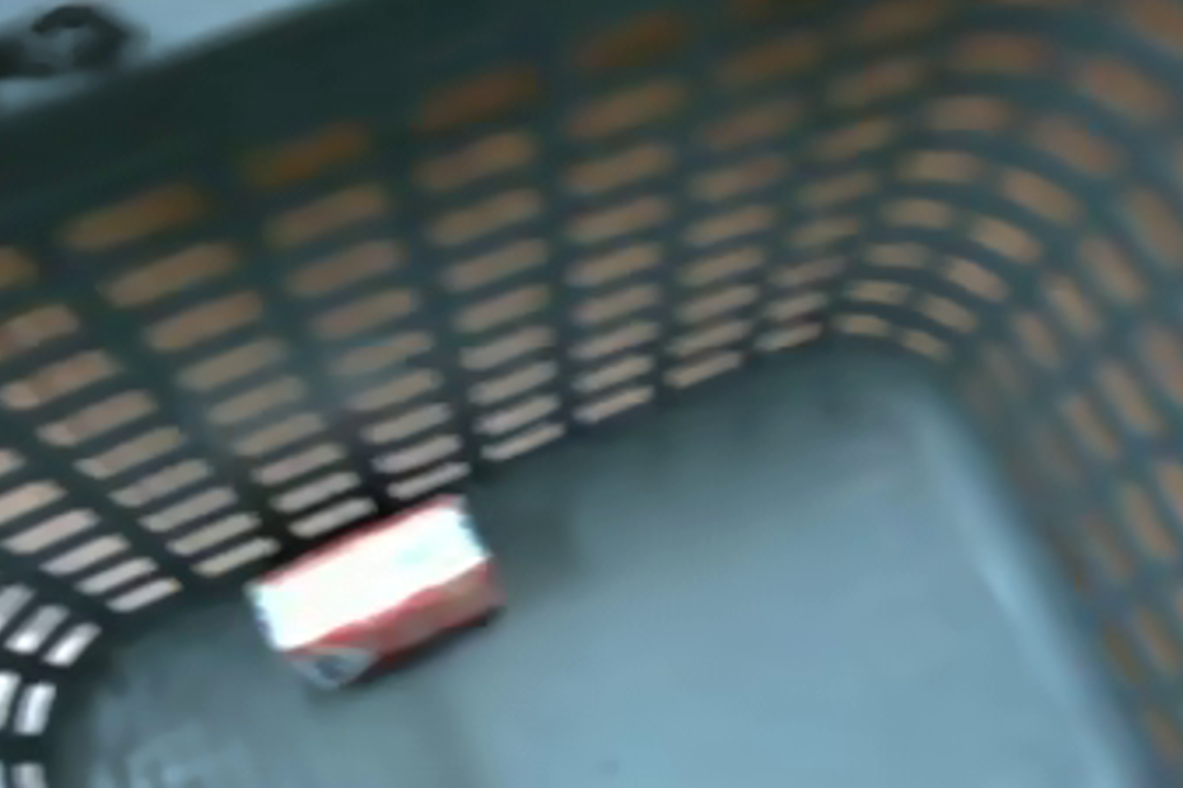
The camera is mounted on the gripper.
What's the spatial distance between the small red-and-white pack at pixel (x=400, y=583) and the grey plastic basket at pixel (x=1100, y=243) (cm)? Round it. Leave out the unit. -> 23
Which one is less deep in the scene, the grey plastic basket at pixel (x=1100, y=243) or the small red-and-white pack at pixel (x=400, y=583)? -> grey plastic basket
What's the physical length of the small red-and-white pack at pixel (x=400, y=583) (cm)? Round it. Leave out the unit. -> 7
